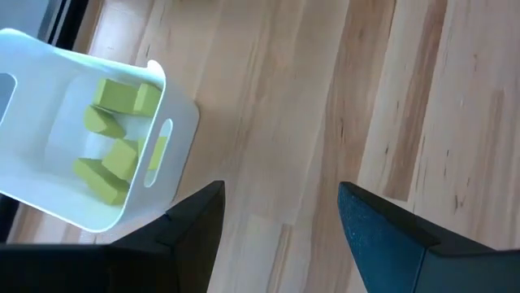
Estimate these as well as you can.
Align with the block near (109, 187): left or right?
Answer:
left
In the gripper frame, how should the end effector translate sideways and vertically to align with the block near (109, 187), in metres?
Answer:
left by 0.155 metres and down by 0.064 metres
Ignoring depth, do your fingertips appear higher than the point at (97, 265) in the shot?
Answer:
yes
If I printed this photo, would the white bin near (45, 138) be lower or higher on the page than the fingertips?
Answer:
higher
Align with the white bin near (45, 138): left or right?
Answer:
left
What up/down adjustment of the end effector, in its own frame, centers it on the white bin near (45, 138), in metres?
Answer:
down by 0.039 metres
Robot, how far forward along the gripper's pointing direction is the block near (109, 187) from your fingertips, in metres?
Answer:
0.123 metres
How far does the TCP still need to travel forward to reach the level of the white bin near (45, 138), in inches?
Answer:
7.7 inches
